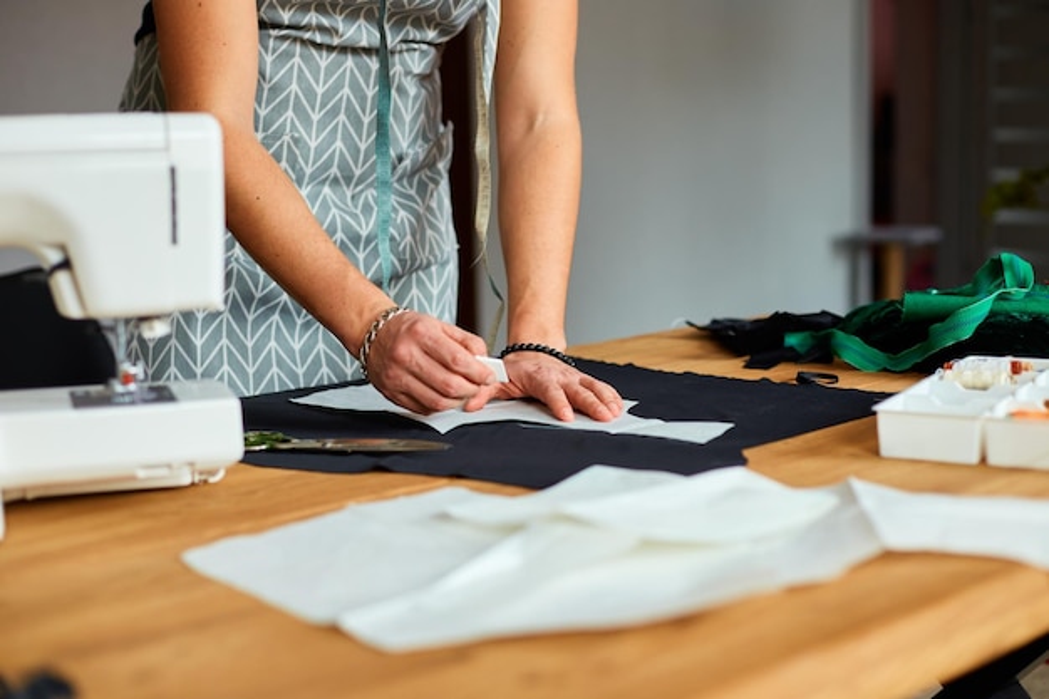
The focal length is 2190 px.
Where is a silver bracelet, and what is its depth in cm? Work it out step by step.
Location: (376, 332)
Endpoints: (361, 369), (396, 305)
Apparent size = sqrt((396 - 361)**2 + (369 - 305)**2) = 73 px
True size ~ 6.7 cm
Distance from the camera = focal length * true size / apparent size = 2190 * 6.7 / 73 = 201.0 cm
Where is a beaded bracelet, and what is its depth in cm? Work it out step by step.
Location: (537, 349)
Endpoints: (506, 346), (573, 361)
Apparent size = sqrt((573 - 506)**2 + (361 - 346)**2) = 69 px
True size ~ 6.7 cm
Distance from the camera = focal length * true size / apparent size = 2190 * 6.7 / 69 = 212.7 cm
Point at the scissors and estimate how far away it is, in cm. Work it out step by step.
Location: (335, 443)
Endpoints: (245, 441), (449, 446)
Apparent size = sqrt((449 - 245)**2 + (446 - 441)**2) = 204 px
True size ~ 17.3 cm
Distance from the camera = focal length * true size / apparent size = 2190 * 17.3 / 204 = 185.7 cm
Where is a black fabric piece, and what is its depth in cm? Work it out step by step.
Location: (575, 446)
Endpoints: (248, 456), (887, 396)
Apparent size = sqrt((887 - 248)**2 + (456 - 396)**2) = 642 px
True size ~ 55.3 cm
Distance from the camera = focal length * true size / apparent size = 2190 * 55.3 / 642 = 188.6 cm
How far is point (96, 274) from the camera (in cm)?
167.4
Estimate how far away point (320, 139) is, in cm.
238.5
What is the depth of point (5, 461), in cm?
163.8
